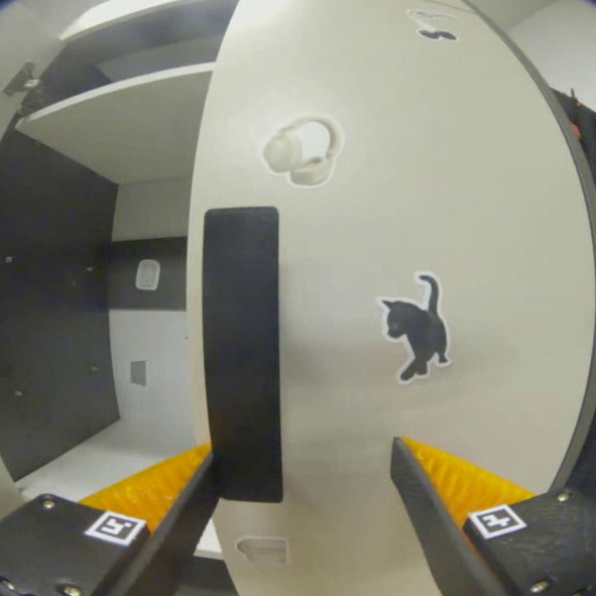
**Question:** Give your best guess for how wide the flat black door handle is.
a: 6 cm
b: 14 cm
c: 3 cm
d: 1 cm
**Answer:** c

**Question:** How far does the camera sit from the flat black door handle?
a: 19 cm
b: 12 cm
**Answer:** b

